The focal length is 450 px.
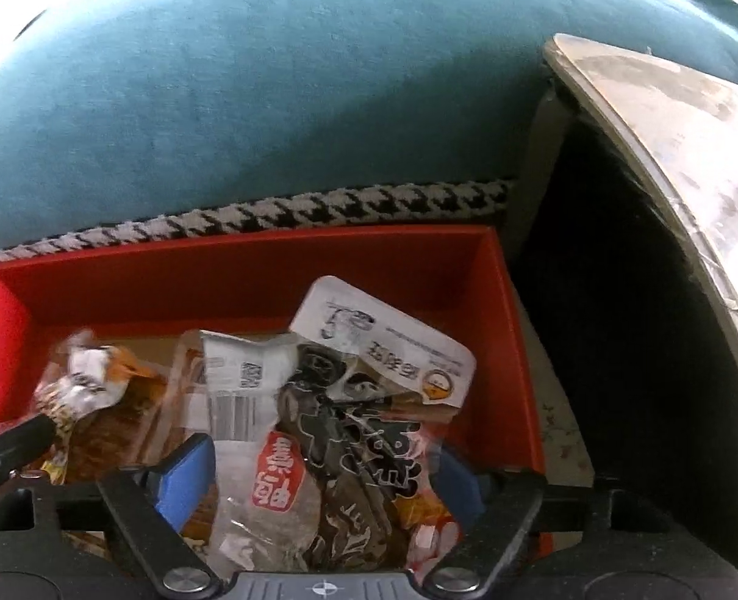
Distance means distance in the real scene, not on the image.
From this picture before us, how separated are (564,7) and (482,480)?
0.228m

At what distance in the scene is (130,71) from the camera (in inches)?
6.42

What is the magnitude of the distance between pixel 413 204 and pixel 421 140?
1.48 inches

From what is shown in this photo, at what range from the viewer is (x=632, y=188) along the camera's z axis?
0.132 meters

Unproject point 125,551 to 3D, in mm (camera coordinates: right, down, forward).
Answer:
(-39, 41, 58)

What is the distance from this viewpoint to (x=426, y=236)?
0.673ft

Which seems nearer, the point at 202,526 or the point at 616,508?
the point at 616,508

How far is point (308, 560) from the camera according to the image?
0.410 feet

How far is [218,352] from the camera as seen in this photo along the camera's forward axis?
18.0 cm

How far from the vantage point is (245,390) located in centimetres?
17.2

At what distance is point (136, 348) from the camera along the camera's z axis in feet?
0.788

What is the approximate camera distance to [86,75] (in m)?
0.161

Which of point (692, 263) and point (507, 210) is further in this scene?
point (507, 210)

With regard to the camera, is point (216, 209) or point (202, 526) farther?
point (216, 209)

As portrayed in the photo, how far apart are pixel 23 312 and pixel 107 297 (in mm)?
73

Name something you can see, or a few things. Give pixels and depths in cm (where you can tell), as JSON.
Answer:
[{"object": "red box", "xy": [228, 288], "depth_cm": 22.4}, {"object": "dark seaweed-like packet", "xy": [368, 392]}, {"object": "dark bench", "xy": [691, 148], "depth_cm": 13.1}, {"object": "pale barcoded pack", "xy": [240, 410], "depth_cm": 16.9}]

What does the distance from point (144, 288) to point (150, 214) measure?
0.044m

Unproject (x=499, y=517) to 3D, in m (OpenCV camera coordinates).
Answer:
(0.024, 0.038, 0.072)
